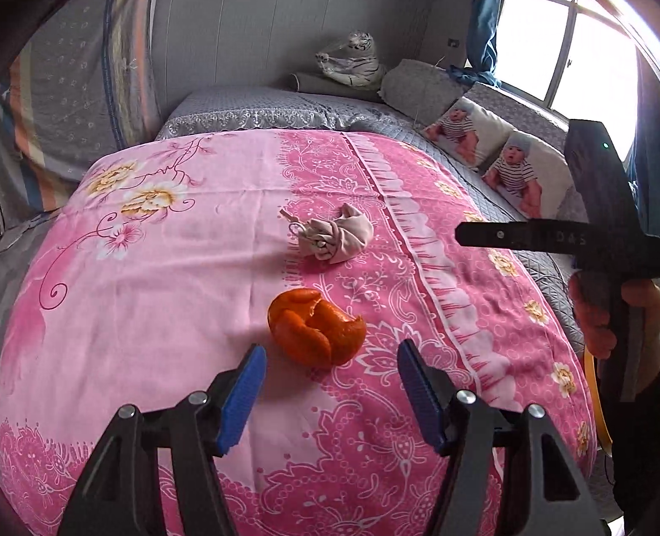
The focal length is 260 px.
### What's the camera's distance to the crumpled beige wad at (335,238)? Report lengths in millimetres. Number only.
234

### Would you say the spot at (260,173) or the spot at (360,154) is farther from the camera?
spot at (360,154)

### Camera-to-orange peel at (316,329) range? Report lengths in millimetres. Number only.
153

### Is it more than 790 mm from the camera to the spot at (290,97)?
yes

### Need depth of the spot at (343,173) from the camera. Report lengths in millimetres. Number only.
368

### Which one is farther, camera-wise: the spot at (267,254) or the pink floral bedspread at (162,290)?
spot at (267,254)

